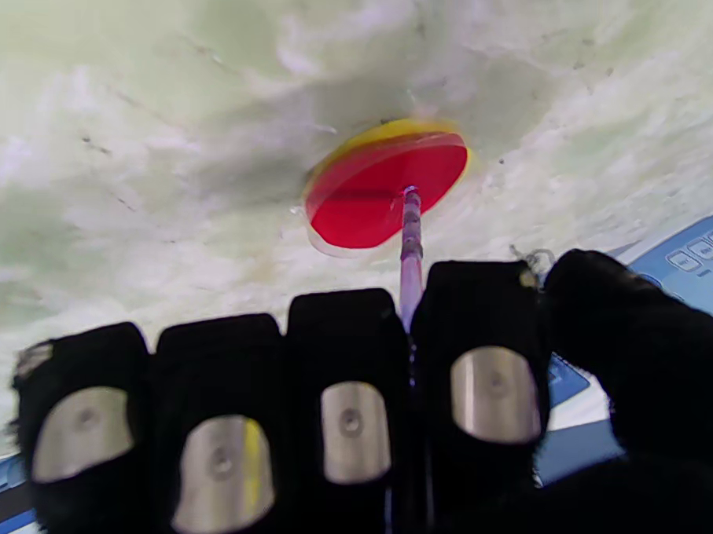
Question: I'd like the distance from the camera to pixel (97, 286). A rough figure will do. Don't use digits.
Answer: one hundred ninety-three millimetres

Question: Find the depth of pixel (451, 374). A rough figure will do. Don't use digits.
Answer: sixty-six millimetres

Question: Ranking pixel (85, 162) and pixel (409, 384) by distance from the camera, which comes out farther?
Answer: pixel (85, 162)

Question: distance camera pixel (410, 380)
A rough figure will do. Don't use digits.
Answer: seventy-three millimetres

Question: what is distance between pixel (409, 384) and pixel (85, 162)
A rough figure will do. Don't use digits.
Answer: one hundred twenty-three millimetres

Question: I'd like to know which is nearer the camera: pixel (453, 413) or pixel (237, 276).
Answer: pixel (453, 413)

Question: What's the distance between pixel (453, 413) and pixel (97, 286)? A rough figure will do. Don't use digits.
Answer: one hundred eighty-six millimetres

